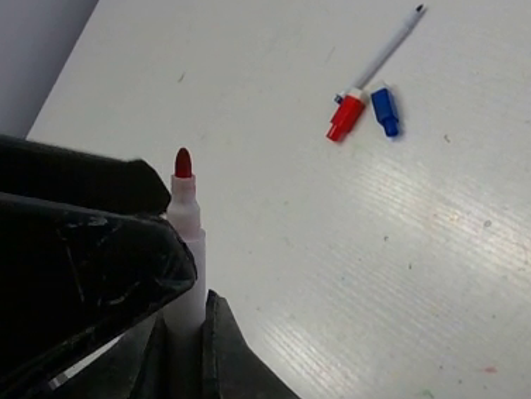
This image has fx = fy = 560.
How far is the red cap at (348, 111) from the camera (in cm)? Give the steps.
Physical size ≈ 4.0 cm
Opposite edges: (331, 140), (361, 92)
Size in the image = √((361 - 331)² + (140 - 92)²) = 57 px
Depth = focal length × physical size / size in the image = 560 × 4.0 / 57 = 39.3 cm
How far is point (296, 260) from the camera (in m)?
0.415
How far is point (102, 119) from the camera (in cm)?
62.1
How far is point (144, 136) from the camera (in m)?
0.565
